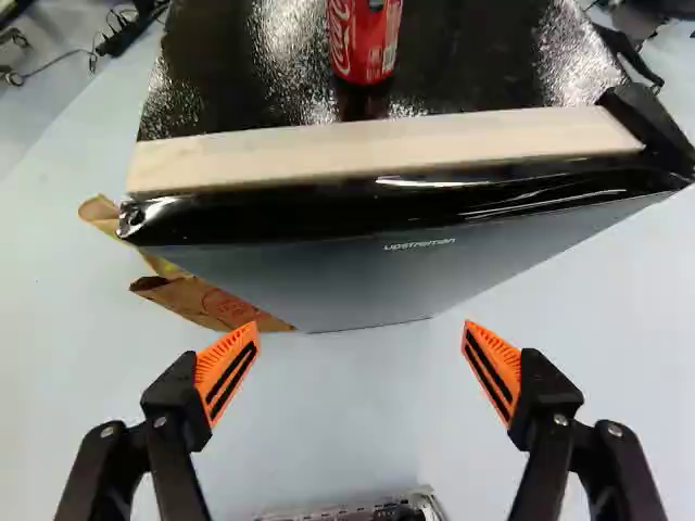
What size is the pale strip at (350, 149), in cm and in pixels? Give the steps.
True size ≈ 41.3 cm
Endpoints: (131, 169), (620, 125)
Size in pixels = √((620 − 131)² + (169 − 125)²) = 491 px
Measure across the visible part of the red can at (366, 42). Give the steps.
True size ≈ 5.4 cm
Endpoints: (330, 42), (396, 42)
Size in pixels = 396 − 330 = 66 px
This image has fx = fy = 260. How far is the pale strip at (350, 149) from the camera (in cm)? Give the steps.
Distance = focal length × true size ÷ size in pixels = 260 × 41.3 ÷ 491 = 21.9 cm
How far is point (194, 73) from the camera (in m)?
0.236
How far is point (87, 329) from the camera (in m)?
0.941
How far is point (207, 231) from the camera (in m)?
0.203
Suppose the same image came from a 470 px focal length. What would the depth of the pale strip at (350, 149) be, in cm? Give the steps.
Distance = focal length × true size ÷ size in pixels = 470 × 41.3 ÷ 491 = 39.5 cm
